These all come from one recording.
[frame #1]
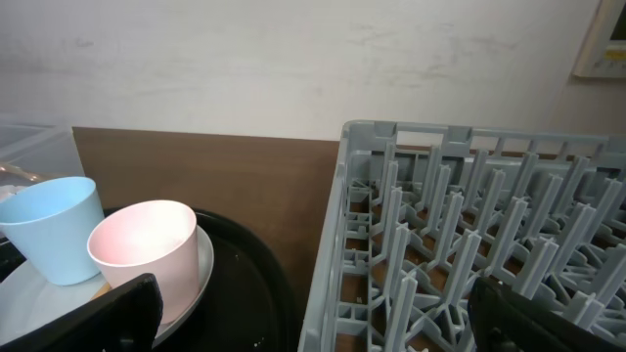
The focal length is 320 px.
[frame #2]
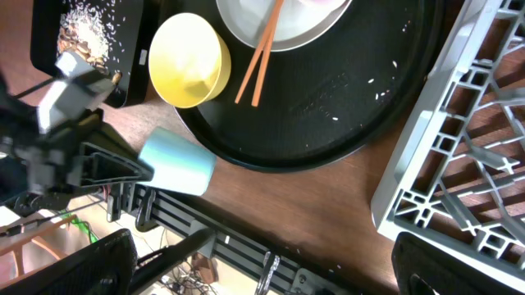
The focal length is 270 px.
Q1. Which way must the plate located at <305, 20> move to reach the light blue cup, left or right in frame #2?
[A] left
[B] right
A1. A

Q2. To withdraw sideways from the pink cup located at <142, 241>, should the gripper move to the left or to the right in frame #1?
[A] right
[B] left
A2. A

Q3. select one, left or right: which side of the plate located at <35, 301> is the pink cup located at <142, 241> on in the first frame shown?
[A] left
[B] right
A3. B

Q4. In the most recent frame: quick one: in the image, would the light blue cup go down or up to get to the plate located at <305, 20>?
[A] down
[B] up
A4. B

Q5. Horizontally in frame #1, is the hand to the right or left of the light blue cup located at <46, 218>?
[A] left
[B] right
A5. B

